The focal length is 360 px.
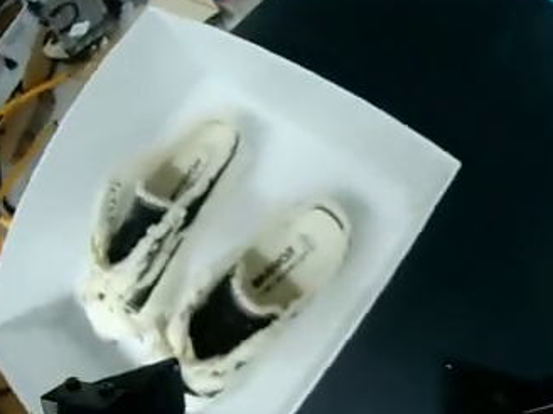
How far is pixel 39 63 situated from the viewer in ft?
4.80

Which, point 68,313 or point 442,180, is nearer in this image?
point 442,180

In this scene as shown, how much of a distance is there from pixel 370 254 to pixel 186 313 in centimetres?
17.8

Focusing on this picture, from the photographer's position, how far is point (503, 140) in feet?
1.05

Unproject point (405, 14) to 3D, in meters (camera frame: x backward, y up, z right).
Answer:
(-0.371, 0.241, 0.150)

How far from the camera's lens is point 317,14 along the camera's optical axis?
39.6cm

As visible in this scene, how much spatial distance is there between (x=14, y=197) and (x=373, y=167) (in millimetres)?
1822

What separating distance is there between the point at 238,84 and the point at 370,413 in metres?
0.36

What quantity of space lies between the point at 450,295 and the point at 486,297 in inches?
1.51

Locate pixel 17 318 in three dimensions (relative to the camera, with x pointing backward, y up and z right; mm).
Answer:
(-308, -114, -295)

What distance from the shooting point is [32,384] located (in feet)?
0.86

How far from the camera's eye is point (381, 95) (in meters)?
0.36

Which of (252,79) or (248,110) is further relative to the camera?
(248,110)

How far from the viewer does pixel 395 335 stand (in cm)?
31.2

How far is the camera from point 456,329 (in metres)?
0.30

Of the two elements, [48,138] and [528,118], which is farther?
[48,138]

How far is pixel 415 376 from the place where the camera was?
0.30 m

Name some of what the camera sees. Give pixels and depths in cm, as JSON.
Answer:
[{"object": "white shoebox", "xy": [385, 192], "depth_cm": 33.6}]
